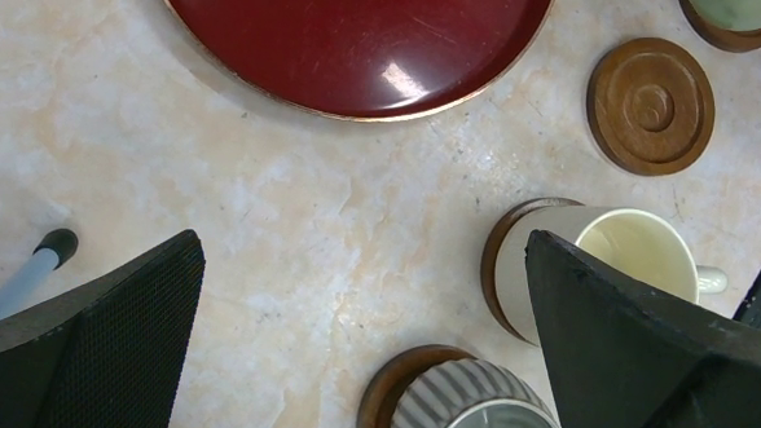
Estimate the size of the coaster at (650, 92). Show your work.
Actual span ≈ 10.9 cm
Edge pixels: (650, 38), (650, 175)
Apparent span = 175 - 38 = 137 px
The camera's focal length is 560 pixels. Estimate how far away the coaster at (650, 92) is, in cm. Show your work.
Depth = focal length × actual span / apparent span = 560 × 10.9 / 137 = 44.6 cm
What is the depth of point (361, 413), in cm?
37.7
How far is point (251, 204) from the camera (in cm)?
37.5
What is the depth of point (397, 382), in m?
0.37
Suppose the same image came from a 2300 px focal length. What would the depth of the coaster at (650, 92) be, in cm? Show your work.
Depth = focal length × actual span / apparent span = 2300 × 10.9 / 137 = 183.0 cm
